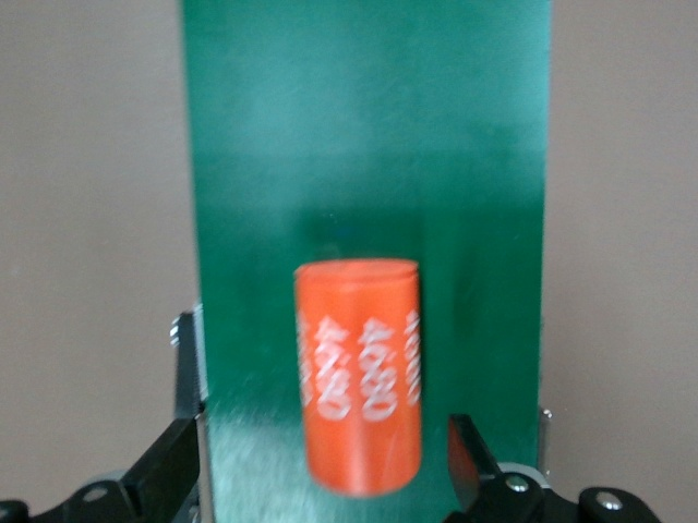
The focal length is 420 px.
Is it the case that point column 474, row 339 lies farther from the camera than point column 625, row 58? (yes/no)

No

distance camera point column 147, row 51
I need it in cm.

The depth is 24.3 cm.

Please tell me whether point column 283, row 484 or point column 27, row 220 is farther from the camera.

It's point column 27, row 220.

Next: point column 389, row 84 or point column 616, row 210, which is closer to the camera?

Point column 389, row 84 is closer.

